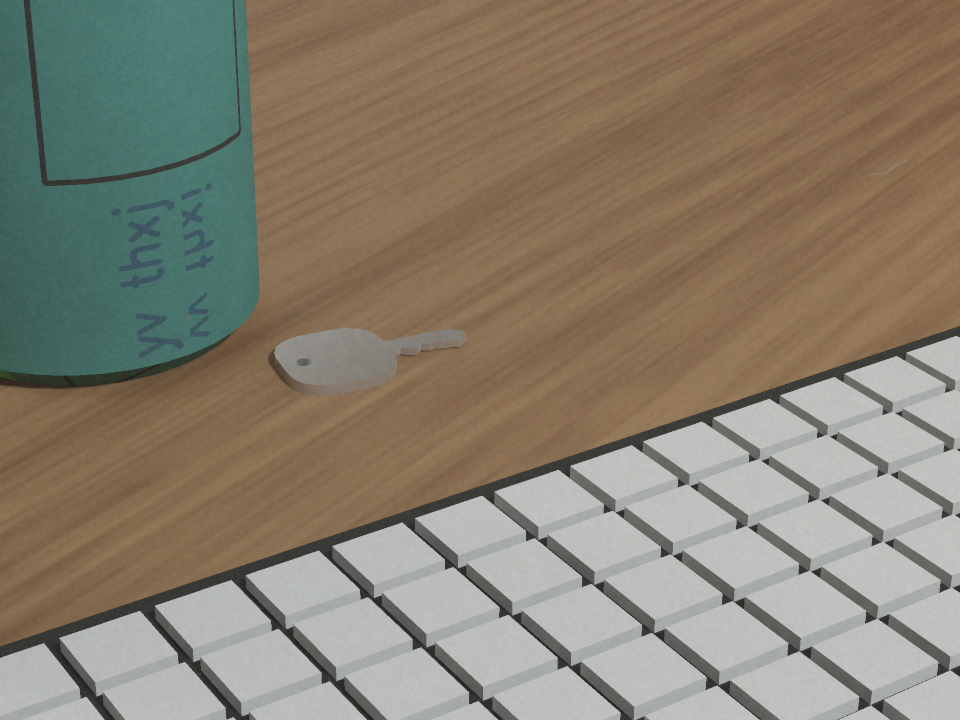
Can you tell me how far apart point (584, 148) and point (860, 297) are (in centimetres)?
12.3

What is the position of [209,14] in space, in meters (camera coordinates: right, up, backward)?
(-0.061, 0.078, -0.473)

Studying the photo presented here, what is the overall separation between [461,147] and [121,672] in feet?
0.977

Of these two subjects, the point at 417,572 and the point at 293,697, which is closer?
the point at 293,697

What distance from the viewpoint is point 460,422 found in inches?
19.11

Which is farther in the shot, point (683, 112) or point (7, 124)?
point (683, 112)

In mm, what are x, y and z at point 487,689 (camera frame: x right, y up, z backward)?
(1, -58, -368)

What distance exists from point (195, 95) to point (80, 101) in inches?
1.11

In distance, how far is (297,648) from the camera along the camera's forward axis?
14.84 inches

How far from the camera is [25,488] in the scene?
45.8 centimetres

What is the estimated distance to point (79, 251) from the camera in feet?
1.567

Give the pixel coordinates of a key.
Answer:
(350, 358)

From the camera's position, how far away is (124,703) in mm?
362

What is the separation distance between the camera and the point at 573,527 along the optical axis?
41.4 centimetres

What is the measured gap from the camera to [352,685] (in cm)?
36.8

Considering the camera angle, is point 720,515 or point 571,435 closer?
point 720,515

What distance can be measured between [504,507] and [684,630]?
5.6 cm

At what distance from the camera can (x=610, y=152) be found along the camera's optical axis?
0.633 m
